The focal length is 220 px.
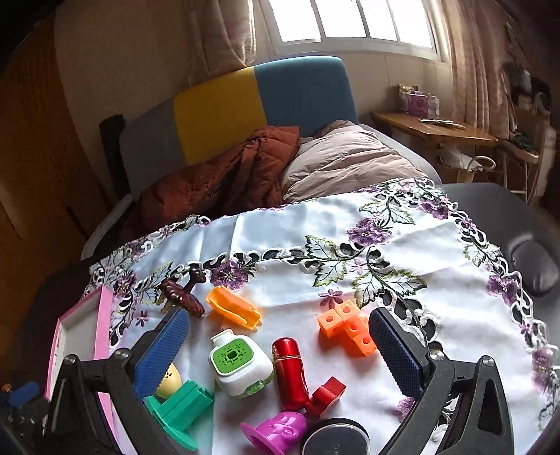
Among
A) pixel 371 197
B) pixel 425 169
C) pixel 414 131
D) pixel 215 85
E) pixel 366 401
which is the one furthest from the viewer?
pixel 215 85

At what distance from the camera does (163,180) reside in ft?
2.46

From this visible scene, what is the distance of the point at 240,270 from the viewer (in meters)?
0.30

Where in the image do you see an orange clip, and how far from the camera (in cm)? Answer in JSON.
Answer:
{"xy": [234, 308], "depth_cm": 23.4}

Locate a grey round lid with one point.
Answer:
(335,440)

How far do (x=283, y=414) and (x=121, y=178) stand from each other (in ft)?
4.19

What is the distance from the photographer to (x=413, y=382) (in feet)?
0.19

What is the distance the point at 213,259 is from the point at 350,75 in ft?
3.83

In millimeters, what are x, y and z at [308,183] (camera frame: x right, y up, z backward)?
(73, 148, -505)

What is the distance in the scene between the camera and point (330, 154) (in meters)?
0.52

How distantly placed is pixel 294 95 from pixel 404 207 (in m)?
0.67

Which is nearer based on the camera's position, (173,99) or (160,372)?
(160,372)

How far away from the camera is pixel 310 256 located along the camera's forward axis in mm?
295

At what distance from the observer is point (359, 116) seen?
966 millimetres

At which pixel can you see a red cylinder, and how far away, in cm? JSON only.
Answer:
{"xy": [289, 370], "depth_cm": 16.7}

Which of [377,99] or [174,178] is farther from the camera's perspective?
[377,99]

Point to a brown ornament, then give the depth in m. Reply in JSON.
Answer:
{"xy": [182, 294], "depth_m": 0.225}

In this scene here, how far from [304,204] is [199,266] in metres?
0.21

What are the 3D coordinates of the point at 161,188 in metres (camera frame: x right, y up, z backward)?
(-0.446, 0.214, -0.712)

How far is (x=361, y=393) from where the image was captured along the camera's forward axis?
152 millimetres

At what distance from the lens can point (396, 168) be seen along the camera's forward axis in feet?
1.42
